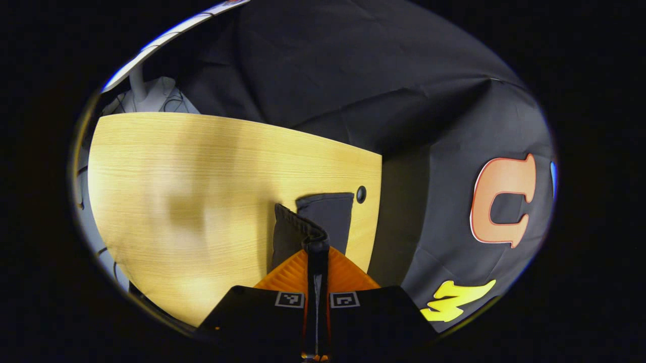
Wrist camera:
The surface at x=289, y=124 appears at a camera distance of 728 mm.
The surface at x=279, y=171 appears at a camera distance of 267 mm.
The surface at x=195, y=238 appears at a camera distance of 167 mm.
